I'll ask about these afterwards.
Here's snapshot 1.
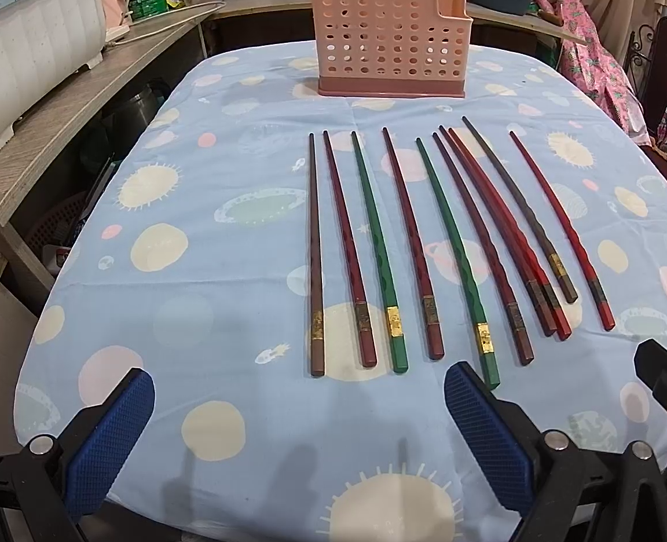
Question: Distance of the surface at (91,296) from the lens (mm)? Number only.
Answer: 220

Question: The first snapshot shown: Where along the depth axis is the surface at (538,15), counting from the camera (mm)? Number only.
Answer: 817

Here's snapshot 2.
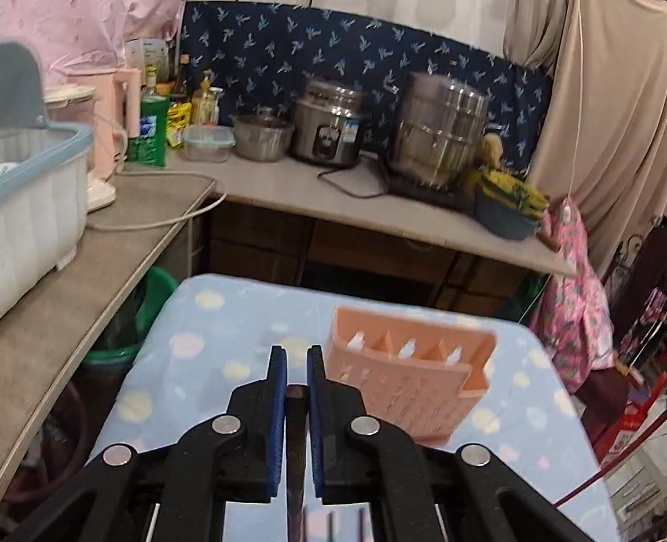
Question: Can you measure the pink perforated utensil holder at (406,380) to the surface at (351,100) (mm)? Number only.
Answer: 902

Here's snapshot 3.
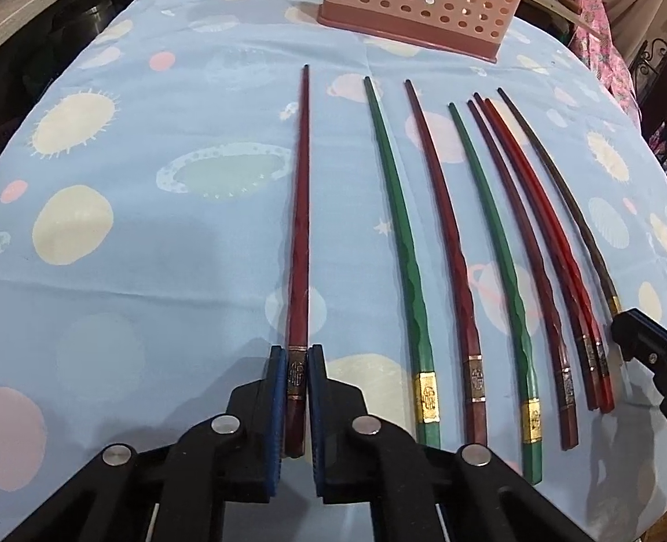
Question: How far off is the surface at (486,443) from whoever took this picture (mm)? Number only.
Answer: 126

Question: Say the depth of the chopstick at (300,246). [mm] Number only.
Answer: 154

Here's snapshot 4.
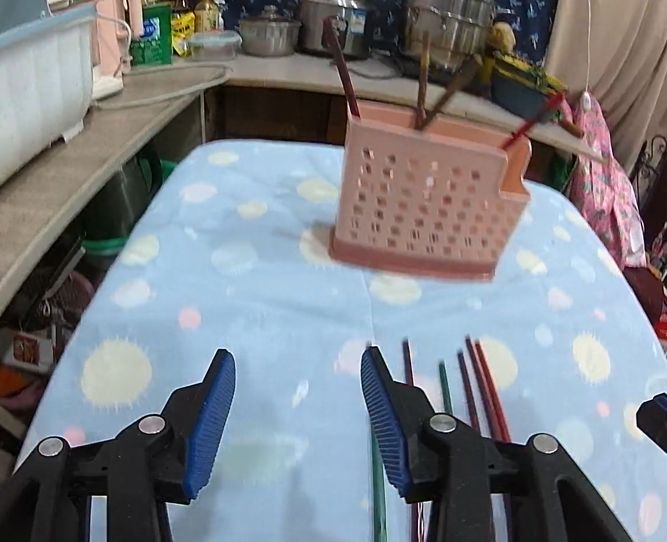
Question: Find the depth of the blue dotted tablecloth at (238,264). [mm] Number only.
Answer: 333

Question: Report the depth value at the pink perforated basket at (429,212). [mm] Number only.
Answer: 307

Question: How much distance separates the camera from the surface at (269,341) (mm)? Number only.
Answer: 278

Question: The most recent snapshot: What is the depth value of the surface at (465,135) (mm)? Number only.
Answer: 314

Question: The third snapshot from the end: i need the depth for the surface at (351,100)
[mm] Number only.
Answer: 983

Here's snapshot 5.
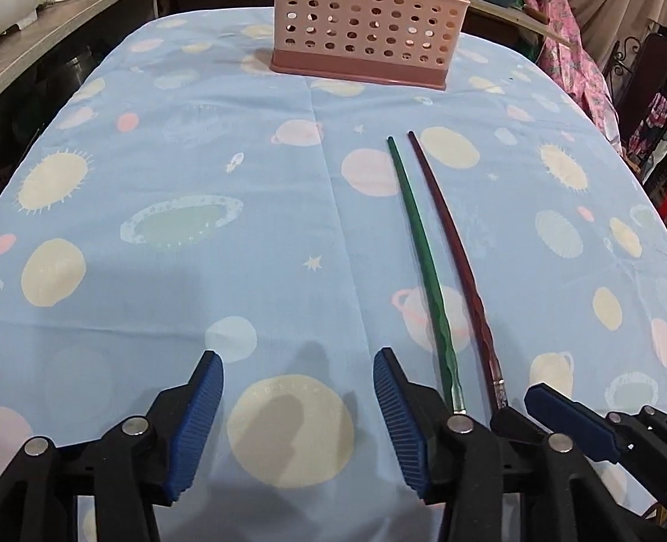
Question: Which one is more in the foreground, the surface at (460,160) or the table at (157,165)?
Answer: table at (157,165)

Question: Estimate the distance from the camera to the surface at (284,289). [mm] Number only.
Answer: 180

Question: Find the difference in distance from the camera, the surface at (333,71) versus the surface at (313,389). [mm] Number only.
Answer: 156

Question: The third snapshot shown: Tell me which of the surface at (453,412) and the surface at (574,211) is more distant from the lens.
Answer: surface at (574,211)

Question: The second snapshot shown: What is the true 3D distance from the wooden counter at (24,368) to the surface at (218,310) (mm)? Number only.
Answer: 299

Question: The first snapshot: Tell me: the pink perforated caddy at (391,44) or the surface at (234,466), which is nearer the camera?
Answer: surface at (234,466)

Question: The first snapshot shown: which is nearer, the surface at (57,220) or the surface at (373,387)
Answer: surface at (373,387)

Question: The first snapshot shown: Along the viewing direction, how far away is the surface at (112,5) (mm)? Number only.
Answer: 539

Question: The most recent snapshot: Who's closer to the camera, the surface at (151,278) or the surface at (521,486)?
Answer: surface at (521,486)

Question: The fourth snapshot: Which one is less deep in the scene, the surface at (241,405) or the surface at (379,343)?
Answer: surface at (241,405)

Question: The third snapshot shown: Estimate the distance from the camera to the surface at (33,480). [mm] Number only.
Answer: 84

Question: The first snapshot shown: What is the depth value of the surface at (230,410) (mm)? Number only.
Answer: 175

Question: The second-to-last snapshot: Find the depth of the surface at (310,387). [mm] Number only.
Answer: 255

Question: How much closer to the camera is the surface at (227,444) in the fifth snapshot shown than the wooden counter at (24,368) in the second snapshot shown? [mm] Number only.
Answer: 121

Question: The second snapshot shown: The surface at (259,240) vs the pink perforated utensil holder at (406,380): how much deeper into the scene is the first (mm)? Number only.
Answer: 645

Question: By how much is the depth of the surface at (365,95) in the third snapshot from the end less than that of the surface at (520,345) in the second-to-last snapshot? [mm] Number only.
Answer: 88

